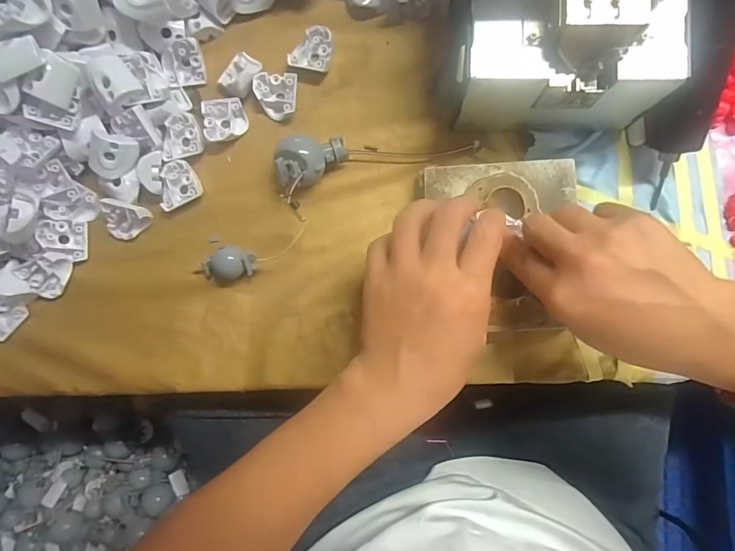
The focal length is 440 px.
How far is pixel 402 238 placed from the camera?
0.245m

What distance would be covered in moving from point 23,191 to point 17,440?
0.465 meters

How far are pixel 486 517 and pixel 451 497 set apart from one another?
2.9 centimetres

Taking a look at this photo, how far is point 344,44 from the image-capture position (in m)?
0.347

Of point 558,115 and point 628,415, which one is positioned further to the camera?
point 628,415

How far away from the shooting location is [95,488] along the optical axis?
54.2 centimetres

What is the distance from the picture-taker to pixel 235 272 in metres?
0.316

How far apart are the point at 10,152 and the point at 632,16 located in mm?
383

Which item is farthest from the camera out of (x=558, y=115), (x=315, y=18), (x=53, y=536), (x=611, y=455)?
(x=53, y=536)

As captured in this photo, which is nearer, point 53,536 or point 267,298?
point 267,298

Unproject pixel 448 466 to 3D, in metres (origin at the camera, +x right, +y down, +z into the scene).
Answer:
(0.072, 0.170, 0.392)

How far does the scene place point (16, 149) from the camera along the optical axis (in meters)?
0.297

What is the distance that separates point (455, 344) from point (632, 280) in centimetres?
9.1

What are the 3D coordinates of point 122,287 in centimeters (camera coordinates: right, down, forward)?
(-18.8, 0.9, 33.7)

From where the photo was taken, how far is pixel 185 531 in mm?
246

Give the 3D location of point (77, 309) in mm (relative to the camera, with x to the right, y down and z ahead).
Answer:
(-225, 26, 341)

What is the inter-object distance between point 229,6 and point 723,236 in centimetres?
40.8

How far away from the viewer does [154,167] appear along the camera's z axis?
32.1 centimetres

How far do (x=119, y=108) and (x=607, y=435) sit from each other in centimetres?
48.4

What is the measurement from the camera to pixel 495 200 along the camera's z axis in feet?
0.985

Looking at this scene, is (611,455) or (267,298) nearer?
(267,298)

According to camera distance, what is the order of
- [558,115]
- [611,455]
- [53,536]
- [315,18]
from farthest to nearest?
[53,536] > [611,455] > [315,18] > [558,115]

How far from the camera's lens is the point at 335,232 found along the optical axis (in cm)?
33.1
